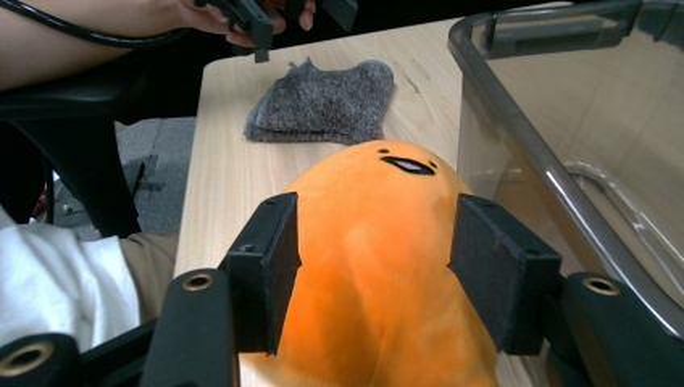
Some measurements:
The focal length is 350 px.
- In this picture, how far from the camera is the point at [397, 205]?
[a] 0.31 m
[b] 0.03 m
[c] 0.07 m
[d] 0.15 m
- [d]
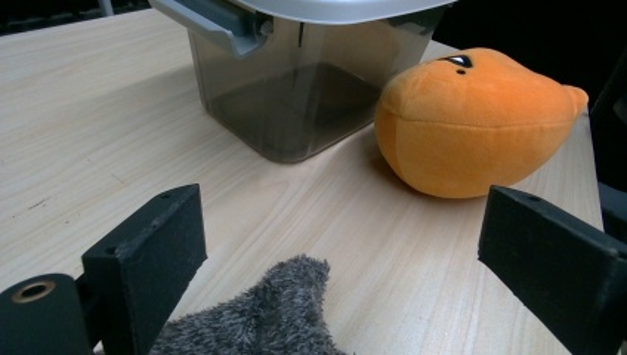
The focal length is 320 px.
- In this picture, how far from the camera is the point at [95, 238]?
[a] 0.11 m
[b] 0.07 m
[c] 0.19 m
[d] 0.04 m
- [c]
